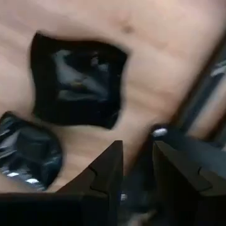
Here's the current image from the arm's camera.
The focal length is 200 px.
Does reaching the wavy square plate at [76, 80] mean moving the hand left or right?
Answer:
Left.
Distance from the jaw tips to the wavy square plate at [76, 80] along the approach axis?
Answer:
10.6 cm.
